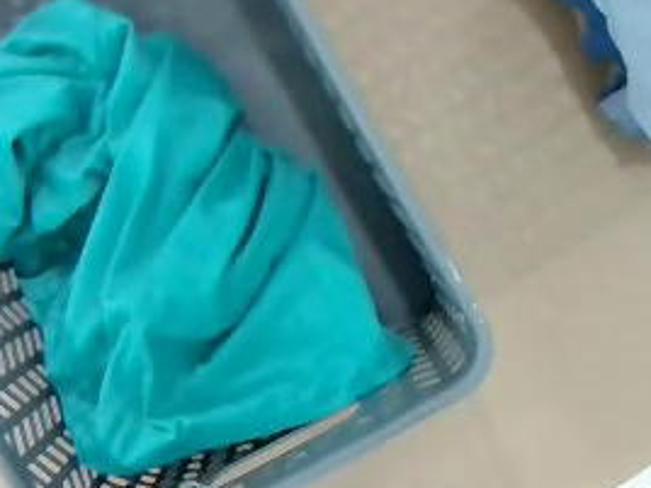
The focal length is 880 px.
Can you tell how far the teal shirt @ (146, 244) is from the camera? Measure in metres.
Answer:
0.40 m.
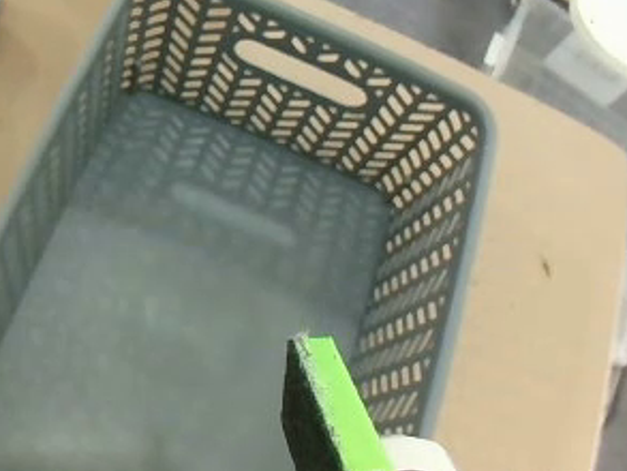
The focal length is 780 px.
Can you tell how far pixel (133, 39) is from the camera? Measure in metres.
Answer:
0.44 m.
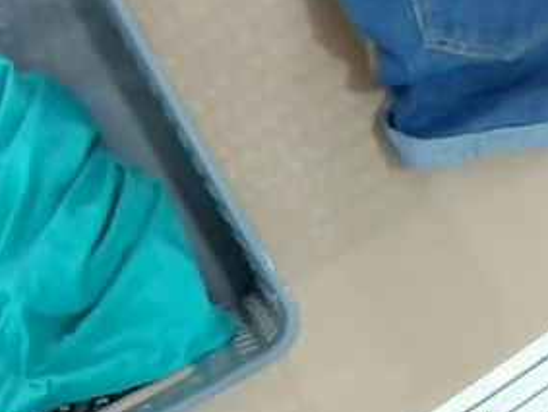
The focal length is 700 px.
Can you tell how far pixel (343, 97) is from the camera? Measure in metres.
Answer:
0.49 m.
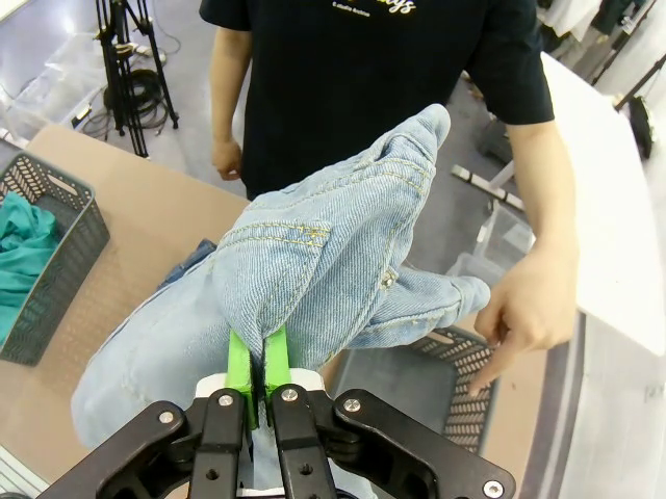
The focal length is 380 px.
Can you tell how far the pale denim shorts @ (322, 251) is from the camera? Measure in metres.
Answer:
0.13 m.
